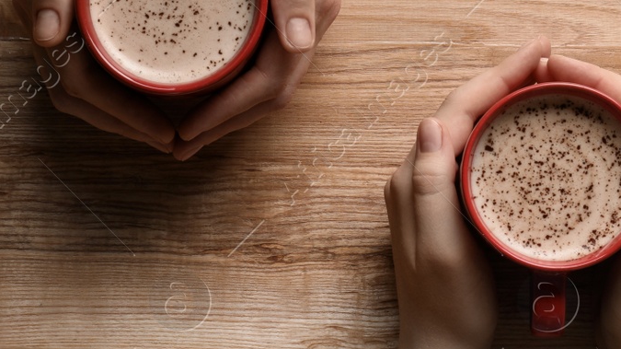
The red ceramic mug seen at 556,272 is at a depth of 559 mm.
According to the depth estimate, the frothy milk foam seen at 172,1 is 576 mm from the camera.
